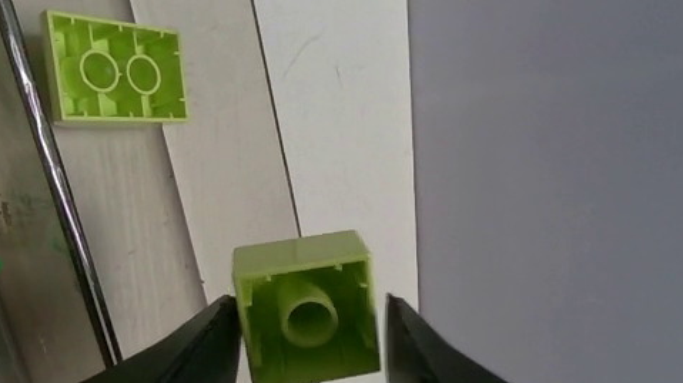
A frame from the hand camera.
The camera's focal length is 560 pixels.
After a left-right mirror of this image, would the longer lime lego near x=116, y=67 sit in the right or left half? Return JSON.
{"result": "right"}
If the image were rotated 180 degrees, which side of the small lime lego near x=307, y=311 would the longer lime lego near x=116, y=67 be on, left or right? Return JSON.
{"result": "right"}
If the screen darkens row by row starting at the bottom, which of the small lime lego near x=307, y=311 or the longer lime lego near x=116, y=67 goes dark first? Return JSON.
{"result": "the small lime lego"}
